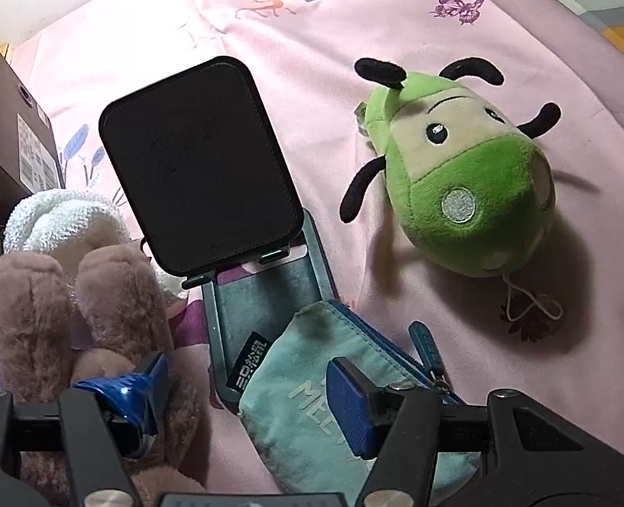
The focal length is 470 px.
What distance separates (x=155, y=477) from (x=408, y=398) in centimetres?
13.1

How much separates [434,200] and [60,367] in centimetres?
16.8

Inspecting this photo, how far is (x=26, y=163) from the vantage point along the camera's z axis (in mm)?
286

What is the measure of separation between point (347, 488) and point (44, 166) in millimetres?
312

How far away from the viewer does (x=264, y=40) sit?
38.2 cm

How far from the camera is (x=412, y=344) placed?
226mm

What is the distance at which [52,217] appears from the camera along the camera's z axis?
0.22 metres

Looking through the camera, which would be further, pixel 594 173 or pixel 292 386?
pixel 594 173

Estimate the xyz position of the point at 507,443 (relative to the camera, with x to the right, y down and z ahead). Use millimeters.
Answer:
(34, 32, 71)

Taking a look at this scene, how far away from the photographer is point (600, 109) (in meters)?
0.27

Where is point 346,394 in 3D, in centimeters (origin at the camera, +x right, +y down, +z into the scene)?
(0.9, 3.5, 11.4)

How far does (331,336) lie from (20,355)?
0.13m

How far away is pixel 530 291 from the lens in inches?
8.89

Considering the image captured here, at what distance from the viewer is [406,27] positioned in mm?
368

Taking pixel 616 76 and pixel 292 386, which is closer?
pixel 292 386

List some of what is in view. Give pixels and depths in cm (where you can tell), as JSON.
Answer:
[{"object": "brown plush", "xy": [88, 317], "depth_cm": 19.2}, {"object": "green bug plush", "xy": [465, 177], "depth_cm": 19.1}, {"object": "black flip case", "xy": [200, 177], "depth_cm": 19.7}, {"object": "teal pouch", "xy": [318, 394]}]

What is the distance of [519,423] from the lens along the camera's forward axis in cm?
8.3

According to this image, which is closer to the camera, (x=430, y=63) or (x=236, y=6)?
(x=430, y=63)
